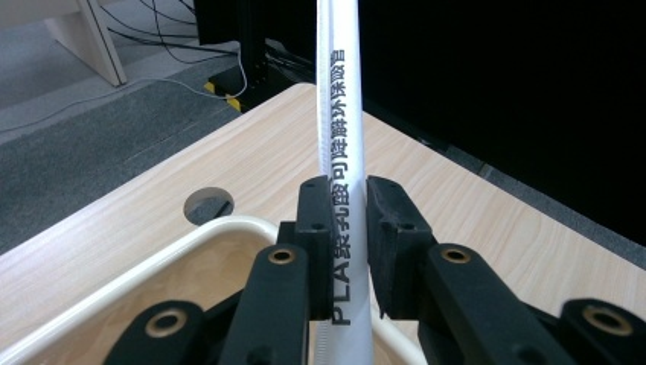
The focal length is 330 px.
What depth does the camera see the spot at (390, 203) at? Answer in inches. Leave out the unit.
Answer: 3.5
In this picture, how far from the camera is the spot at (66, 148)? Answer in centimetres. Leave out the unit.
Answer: 121.7
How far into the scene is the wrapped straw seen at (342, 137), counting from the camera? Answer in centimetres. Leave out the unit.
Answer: 11.7
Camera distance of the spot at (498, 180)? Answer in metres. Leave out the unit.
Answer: 1.356
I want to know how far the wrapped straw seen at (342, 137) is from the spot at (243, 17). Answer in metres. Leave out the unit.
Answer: 1.449
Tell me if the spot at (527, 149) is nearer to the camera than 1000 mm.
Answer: yes
